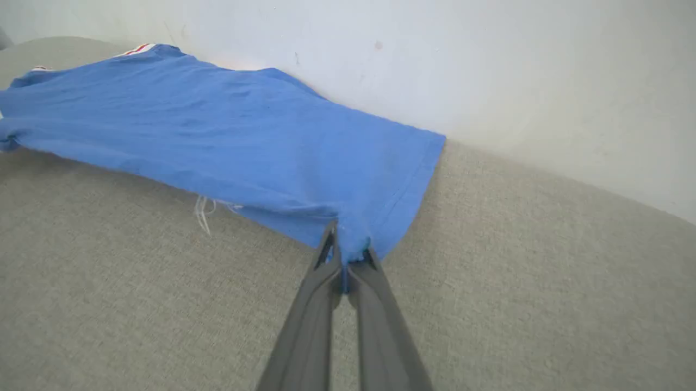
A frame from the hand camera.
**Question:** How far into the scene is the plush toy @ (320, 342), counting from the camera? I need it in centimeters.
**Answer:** I don't see the plush toy anywhere in the frame.

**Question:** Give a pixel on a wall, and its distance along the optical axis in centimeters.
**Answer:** (489, 65), 31.8 centimetres

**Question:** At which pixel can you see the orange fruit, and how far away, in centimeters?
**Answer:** There isn't an orange fruit in this view.

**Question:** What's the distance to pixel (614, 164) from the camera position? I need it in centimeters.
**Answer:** about 34.3 centimetres

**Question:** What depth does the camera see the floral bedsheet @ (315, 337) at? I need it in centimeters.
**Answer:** I can't see the floral bedsheet here.

